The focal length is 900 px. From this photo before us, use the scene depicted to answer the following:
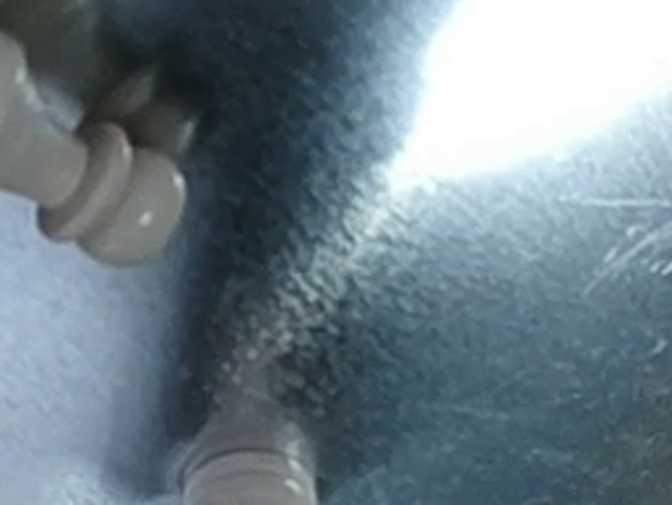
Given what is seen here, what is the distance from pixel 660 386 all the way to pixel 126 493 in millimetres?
68

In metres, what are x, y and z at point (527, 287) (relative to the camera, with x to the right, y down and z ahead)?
(0.021, 0.004, 0.095)

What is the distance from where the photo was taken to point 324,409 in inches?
4.06

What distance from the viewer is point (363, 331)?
9.7 centimetres

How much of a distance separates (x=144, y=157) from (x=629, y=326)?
0.058 m

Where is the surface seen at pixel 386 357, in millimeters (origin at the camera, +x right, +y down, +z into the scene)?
(6, 12, 99)

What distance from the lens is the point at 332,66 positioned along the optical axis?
7.9 centimetres

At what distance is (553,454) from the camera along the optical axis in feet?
0.366

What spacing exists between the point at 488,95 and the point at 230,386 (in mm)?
44

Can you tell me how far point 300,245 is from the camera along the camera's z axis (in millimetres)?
90

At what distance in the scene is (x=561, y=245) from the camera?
3.64 inches

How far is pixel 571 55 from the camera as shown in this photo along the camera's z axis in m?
0.080

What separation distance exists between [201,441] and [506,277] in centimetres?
4.1

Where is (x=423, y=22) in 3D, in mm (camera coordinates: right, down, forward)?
(8, -20, 77)

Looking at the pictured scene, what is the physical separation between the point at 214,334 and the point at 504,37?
43mm

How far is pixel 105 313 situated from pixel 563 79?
0.053m

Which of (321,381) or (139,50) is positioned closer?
(139,50)

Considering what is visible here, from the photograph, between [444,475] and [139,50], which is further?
[444,475]

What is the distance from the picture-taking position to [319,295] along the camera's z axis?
0.094m

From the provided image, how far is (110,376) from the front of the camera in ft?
0.323
